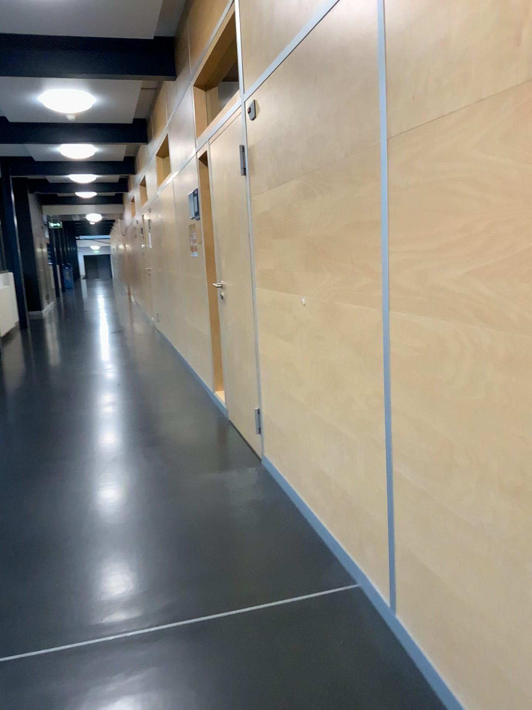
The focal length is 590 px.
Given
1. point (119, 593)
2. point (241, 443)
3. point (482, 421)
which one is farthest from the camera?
point (241, 443)

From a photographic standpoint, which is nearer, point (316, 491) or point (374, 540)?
point (374, 540)

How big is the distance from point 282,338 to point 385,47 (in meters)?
1.51

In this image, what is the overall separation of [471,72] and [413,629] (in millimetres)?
1578

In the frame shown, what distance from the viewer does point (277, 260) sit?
286cm

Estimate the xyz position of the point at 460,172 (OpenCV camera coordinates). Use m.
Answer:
(0.45, -0.41, 1.36)

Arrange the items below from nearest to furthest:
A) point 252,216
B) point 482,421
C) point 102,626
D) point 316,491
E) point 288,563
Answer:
1. point 482,421
2. point 102,626
3. point 288,563
4. point 316,491
5. point 252,216

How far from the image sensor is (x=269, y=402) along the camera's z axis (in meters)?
3.27

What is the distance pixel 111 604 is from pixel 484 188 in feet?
6.22

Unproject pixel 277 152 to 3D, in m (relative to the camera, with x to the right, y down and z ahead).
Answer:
(0.06, -0.89, 2.69)

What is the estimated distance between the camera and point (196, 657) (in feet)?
6.18

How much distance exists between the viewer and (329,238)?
2.19 metres

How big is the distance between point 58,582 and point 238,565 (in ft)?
2.35

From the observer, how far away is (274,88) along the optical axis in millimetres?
2650

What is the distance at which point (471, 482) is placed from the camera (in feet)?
4.73

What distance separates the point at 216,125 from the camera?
3809 mm

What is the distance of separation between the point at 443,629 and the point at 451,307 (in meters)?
0.90

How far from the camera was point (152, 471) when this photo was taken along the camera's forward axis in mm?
3469

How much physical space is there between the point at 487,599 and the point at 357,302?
99 cm

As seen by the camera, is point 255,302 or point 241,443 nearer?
point 255,302

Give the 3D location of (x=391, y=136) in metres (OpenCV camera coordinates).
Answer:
(0.36, -0.60, 1.67)

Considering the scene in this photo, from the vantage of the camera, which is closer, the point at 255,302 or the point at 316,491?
the point at 316,491

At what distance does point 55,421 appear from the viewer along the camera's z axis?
4539mm
